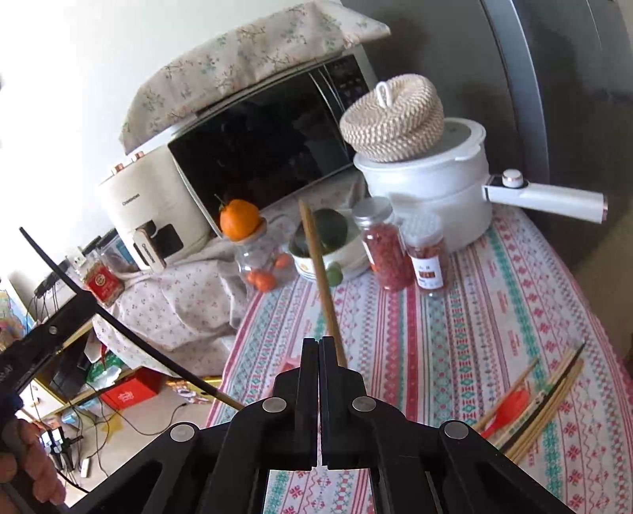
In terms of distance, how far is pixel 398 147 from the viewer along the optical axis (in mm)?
379

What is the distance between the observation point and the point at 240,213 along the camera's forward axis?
1.736 ft

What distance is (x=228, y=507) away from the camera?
1.59 inches

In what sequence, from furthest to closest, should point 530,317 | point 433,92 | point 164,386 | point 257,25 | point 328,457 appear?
1. point 164,386
2. point 257,25
3. point 433,92
4. point 530,317
5. point 328,457

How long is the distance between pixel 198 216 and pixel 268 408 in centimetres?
73.5

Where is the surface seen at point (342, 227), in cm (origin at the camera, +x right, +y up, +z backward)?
(4.6, 7.0, -53.2)

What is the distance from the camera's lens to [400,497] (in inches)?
1.69

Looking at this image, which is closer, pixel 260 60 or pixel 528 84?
pixel 528 84

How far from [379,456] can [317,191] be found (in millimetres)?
682

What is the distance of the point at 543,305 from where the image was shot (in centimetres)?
31.4

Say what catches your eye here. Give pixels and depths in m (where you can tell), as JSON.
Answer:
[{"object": "wooden chopstick", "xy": [319, 273]}, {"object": "red spoon", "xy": [510, 407], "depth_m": 0.241}, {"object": "white pot", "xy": [439, 189], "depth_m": 0.393}]

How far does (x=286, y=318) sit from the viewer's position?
1.723ft

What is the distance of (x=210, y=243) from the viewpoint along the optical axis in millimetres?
718

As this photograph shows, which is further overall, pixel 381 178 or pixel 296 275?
pixel 296 275

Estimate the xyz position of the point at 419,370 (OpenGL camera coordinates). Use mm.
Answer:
(132, -136, -342)

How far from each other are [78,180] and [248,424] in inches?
44.15

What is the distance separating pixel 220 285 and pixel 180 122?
1.321ft

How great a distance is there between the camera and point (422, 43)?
0.512m
